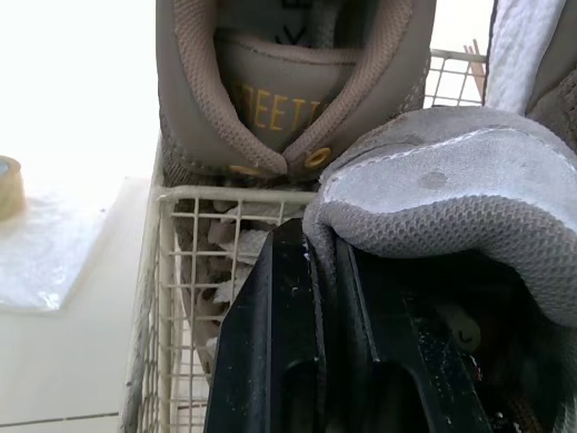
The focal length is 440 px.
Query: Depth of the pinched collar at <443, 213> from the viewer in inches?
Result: In camera coordinates, the pinched collar at <443, 213> has a depth of 2.4 inches.
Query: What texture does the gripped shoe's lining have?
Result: A grey mesh texture
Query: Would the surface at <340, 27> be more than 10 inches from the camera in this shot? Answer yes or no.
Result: no
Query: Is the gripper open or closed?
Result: It is closed on the edge of a grey shoe.
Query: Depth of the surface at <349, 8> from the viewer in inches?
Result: Measured from the camera, the surface at <349, 8> is 4.7 inches away.
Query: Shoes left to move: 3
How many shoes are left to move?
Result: 3 shoes
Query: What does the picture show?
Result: A black gripper holds the edge of a grey shoe over a white wire basket with other shoes in and around it.
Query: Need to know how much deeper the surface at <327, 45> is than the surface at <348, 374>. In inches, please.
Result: Measured from the camera, the surface at <327, 45> sits behind the surface at <348, 374> by 2.4 inches.
